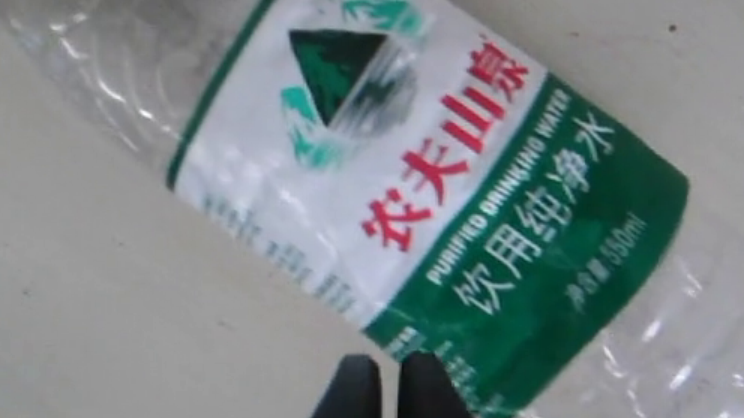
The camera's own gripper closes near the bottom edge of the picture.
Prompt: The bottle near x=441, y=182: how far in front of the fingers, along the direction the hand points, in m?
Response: For the fingertips to be even with the bottle near x=441, y=182, the arm must advance 0.042 m.

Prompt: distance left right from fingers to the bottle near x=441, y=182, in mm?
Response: The TCP must translate sideways to align with the bottle near x=441, y=182, by 11 mm right.

